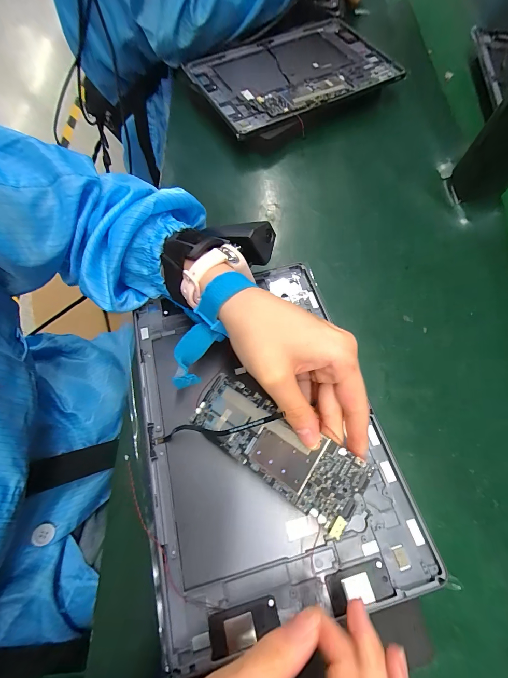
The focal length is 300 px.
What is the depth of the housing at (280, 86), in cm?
39.9
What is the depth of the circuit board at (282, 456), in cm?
19.8
